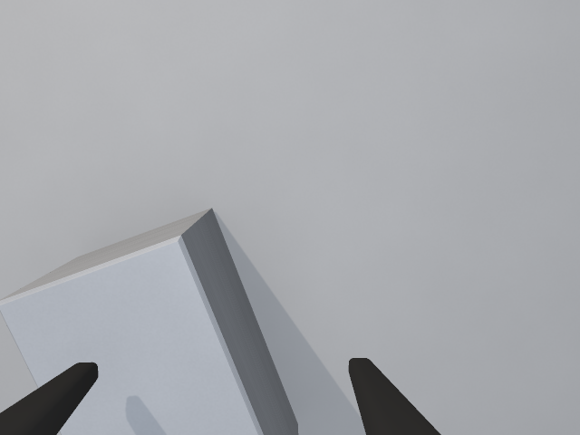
What's the length of the vector from the point at 277,272 to the block at pixel 154,337? Give it in cm. -> 6.5 cm
What's the depth to the block at pixel 154,337? Give it in cm. -> 13.5 cm
Tell me if the point at 6,16 is nearer to the camera than 9.3 cm. -> No
how about the point at 318,71, is it farther than 8 cm from the camera -> Yes
Would you say the point at 14,365 lies more than 9 cm from where the camera is? -> Yes
